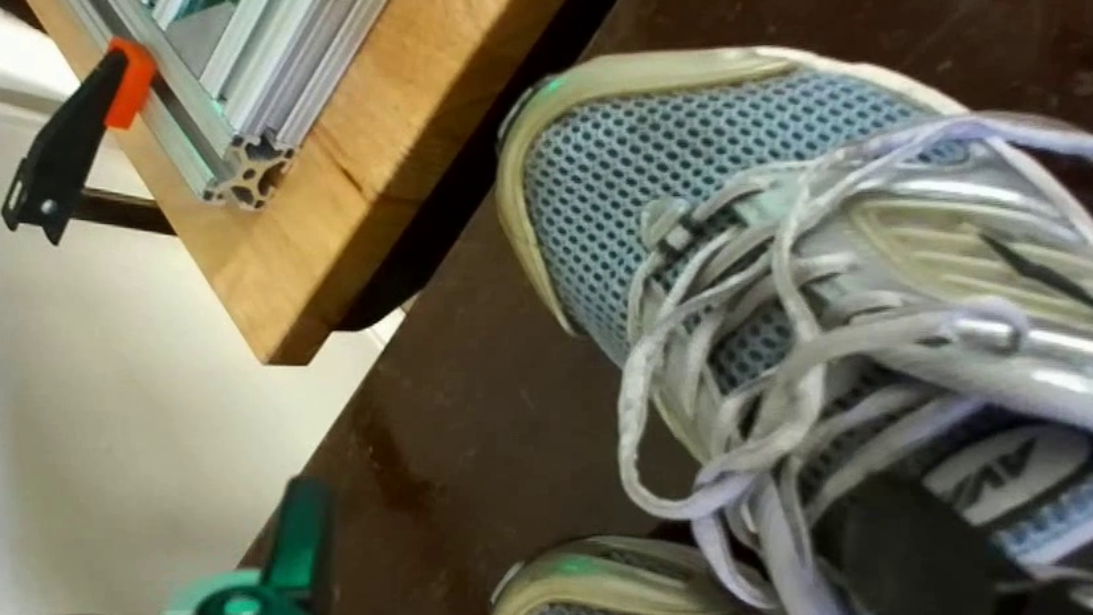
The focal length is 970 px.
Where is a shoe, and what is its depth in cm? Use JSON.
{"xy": [986, 357], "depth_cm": 16.0}
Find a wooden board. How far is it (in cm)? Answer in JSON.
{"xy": [285, 257], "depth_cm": 45.3}
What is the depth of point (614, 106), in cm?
23.6
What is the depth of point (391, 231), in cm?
43.7
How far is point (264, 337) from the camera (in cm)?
46.5
